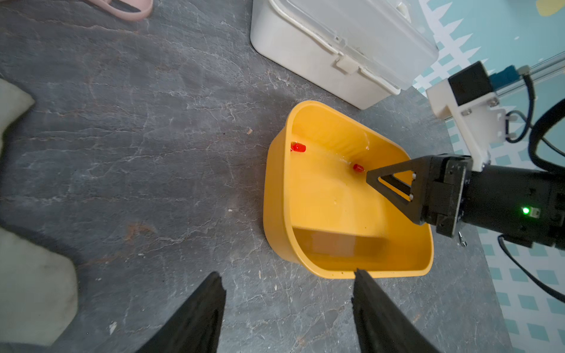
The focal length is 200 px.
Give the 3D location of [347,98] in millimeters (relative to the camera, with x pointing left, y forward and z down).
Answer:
(-116, 353, -131)

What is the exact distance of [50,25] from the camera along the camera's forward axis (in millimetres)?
159

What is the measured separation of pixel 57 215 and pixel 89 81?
0.102 metres

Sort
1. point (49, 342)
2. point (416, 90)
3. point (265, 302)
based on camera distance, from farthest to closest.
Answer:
point (416, 90), point (265, 302), point (49, 342)

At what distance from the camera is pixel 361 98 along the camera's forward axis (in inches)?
13.84

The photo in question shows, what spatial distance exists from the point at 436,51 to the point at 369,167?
179mm

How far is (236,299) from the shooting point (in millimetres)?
182

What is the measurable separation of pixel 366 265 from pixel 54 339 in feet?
0.838

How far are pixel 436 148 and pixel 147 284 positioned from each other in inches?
27.77

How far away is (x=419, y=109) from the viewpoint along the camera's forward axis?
580 mm

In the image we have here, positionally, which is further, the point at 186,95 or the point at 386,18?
the point at 386,18

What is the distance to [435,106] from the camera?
0.201 m

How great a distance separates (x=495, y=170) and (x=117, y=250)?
0.316m

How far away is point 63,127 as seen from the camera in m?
0.148

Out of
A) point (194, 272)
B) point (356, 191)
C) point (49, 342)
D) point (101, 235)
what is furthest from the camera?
point (356, 191)

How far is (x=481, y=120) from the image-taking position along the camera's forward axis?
0.180 m

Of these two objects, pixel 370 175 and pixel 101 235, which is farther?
pixel 370 175

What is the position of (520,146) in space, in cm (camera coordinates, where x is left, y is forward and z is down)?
(-71.0, 58.1, -8.4)

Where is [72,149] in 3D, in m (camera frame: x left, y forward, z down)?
(0.155, 0.148, -0.019)

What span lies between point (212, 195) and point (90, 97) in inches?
4.77

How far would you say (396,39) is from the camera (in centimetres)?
25.4

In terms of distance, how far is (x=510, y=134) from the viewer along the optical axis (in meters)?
0.174

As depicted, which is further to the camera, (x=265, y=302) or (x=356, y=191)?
(x=356, y=191)
